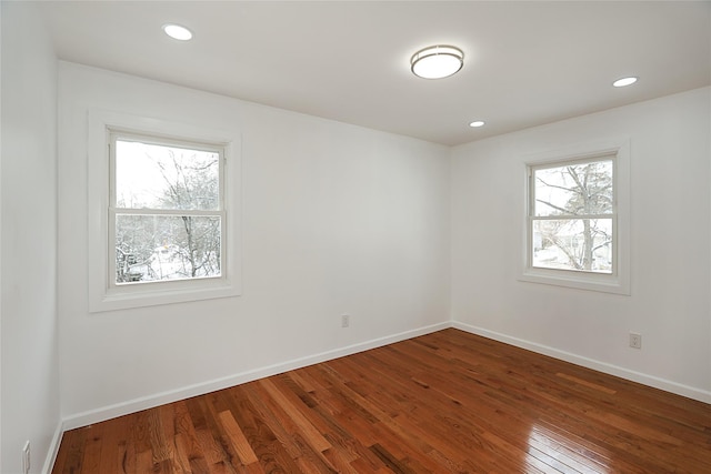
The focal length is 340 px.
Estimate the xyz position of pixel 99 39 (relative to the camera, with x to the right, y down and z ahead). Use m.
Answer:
(-1.55, -1.19, 2.03)

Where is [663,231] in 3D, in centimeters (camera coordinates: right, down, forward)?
(265, -5, 289)

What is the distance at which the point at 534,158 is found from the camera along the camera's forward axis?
12.3 feet

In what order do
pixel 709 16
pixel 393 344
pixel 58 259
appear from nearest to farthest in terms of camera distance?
pixel 709 16, pixel 58 259, pixel 393 344

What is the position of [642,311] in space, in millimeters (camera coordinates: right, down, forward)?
(2574, 667, 3010)

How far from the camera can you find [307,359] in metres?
3.37

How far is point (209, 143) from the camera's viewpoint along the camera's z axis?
2.90 m

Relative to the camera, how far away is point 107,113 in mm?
2400

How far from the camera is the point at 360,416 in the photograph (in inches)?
96.5

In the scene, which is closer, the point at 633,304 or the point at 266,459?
the point at 266,459

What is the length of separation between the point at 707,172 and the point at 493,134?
1931mm

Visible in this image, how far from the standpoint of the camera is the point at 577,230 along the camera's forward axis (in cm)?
354

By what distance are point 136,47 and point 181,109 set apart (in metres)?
0.61

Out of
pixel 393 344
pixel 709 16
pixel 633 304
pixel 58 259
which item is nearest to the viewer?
pixel 709 16

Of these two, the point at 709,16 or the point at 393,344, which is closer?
the point at 709,16

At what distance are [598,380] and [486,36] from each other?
3.07m

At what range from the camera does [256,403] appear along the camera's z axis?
263cm

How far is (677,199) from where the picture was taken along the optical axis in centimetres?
282

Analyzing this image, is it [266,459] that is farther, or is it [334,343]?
[334,343]

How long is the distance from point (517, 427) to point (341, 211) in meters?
2.41

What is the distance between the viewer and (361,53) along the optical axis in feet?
7.14

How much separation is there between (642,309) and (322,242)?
9.87ft

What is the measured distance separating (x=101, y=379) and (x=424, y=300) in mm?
3389
